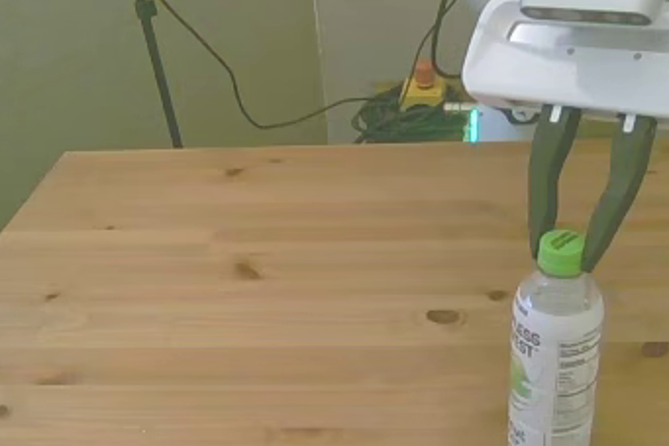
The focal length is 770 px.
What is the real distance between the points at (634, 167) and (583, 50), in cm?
8.4
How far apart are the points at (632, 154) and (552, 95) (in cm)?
6.7
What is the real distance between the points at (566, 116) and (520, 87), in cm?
3.8
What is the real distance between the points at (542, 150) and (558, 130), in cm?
1.6
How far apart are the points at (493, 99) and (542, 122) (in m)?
0.050
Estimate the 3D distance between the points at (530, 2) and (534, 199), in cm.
13.3
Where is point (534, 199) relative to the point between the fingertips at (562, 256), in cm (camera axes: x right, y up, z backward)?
-1.7, 3.7, -0.6
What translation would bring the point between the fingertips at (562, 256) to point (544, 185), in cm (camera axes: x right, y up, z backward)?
-1.1, 4.6, -0.5
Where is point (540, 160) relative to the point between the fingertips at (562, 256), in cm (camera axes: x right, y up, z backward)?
-1.2, 6.3, -1.0
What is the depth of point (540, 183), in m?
0.502
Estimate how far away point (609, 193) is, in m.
0.476
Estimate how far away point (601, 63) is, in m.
0.489
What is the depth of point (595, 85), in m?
0.488
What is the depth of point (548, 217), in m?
0.502
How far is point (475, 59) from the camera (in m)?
0.538
